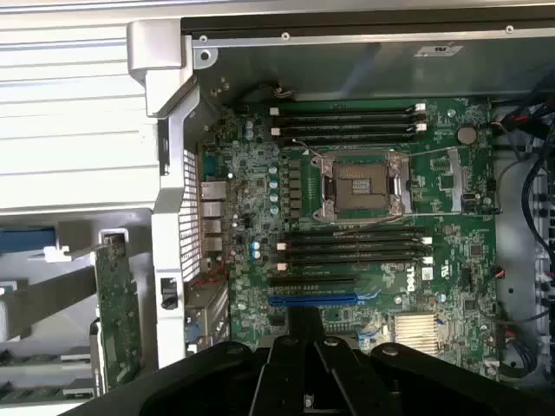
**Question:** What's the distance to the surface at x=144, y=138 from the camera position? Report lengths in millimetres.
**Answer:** 379 millimetres

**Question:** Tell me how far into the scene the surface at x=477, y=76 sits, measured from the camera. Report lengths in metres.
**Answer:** 0.300 metres

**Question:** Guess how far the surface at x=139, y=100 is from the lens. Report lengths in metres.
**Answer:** 0.379 metres

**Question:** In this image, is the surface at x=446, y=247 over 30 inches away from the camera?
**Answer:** no

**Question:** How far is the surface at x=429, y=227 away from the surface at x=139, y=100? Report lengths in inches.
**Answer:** 13.6 inches

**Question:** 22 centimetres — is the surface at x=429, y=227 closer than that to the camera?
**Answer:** no

